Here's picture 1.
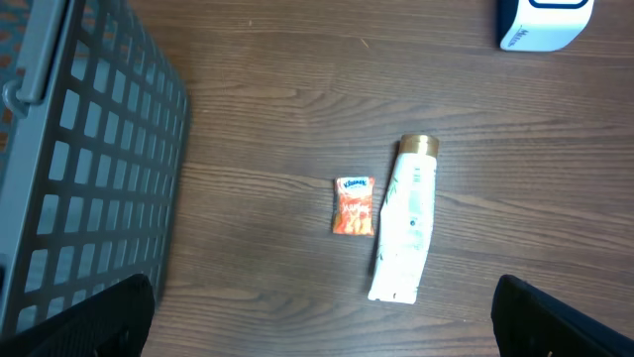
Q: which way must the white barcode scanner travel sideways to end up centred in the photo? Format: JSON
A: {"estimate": "left"}
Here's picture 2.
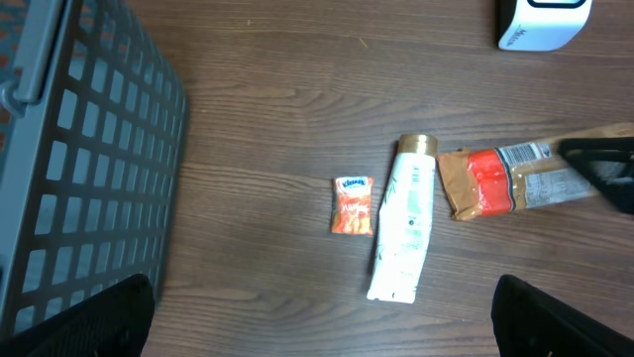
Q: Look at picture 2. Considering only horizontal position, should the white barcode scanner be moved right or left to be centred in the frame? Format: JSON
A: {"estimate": "left"}
